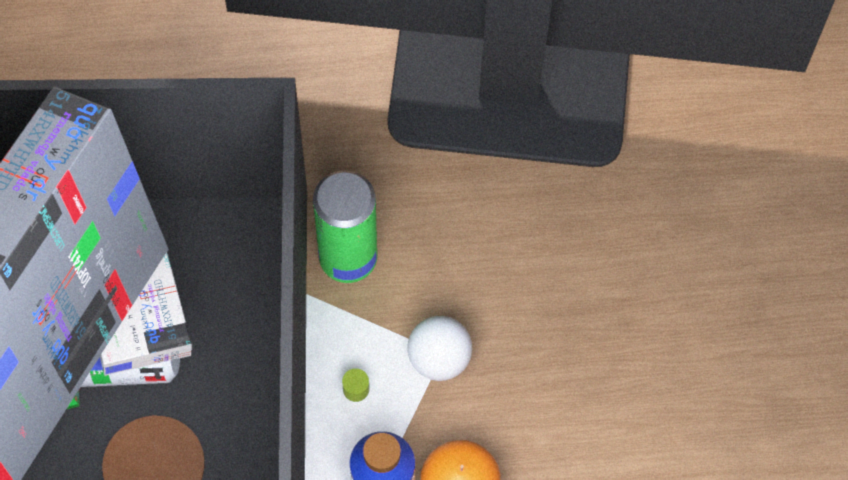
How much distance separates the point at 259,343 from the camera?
1.680 m

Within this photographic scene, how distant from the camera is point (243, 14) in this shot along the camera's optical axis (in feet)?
5.957

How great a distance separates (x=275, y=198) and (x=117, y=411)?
0.800ft

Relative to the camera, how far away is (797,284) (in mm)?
1712

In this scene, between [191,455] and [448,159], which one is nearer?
[191,455]

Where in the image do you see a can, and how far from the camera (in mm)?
[346, 226], 1587 mm

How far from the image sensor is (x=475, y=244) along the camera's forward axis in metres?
1.724

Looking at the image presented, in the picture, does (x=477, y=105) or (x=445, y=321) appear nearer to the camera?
(x=445, y=321)

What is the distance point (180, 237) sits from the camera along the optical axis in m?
1.720

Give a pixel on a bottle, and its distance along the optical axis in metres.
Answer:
(382, 458), 1.529 metres

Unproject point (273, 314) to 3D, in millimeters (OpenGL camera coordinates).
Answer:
(-135, -67, -1691)

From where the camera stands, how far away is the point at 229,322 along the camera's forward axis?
168.8 cm

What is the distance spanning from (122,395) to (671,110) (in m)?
0.573

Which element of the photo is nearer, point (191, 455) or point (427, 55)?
point (191, 455)

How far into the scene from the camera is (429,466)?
1.588 metres

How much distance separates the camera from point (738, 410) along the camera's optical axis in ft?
5.461

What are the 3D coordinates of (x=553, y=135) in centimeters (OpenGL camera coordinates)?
(12.0, 9.7, -175.7)

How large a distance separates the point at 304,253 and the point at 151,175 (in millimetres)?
155

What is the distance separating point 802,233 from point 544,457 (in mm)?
322
